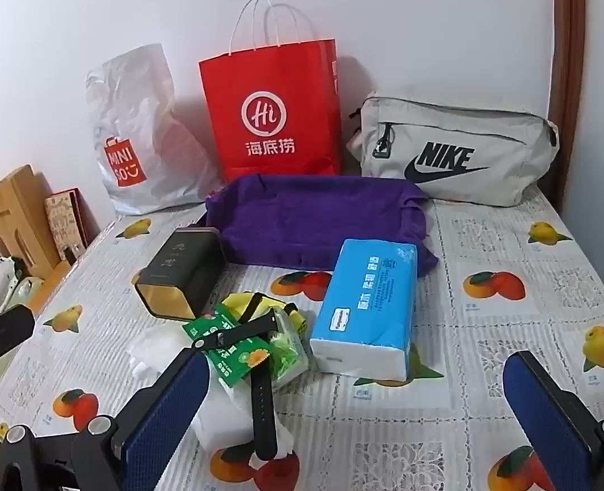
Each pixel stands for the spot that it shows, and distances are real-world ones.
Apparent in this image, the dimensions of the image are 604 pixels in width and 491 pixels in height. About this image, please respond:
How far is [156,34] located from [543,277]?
876 millimetres

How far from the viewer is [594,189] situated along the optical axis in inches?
19.86

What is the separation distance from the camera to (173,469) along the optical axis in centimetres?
26.4

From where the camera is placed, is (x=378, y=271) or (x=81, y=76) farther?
(x=81, y=76)

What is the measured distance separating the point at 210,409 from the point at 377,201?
1.399 ft

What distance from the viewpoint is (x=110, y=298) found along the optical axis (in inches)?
19.18

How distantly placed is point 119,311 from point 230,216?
10.04 inches

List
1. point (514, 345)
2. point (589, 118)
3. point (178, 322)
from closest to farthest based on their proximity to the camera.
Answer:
1. point (514, 345)
2. point (178, 322)
3. point (589, 118)

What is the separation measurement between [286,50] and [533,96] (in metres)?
0.530

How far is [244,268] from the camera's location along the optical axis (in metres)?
0.497

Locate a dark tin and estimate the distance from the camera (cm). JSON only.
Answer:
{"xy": [181, 281], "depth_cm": 39.7}

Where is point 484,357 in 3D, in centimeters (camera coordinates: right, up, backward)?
(18.5, -11.6, -30.9)

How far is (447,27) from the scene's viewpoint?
546 millimetres

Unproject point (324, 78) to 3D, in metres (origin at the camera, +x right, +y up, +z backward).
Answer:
(0.031, 0.285, -0.543)

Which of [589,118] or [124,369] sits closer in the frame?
[124,369]

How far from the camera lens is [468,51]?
1.852ft

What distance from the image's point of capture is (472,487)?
0.207m

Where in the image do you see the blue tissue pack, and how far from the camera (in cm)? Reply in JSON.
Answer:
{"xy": [367, 309], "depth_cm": 32.0}

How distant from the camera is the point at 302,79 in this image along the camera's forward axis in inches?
21.17

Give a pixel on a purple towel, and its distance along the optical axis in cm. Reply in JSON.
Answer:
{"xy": [316, 219], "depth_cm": 56.6}
